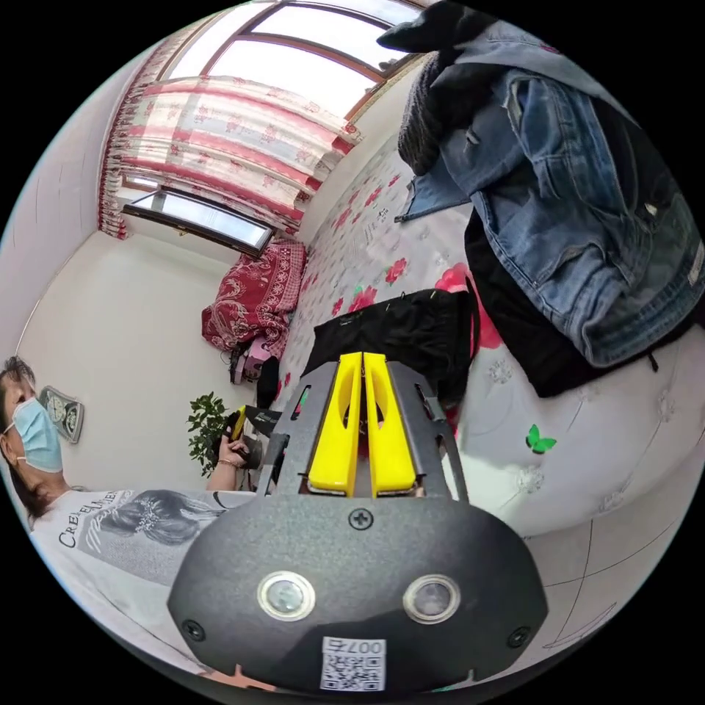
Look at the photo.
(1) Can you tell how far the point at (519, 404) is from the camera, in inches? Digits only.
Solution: 8.4
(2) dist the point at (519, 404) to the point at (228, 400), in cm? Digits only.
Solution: 178.3
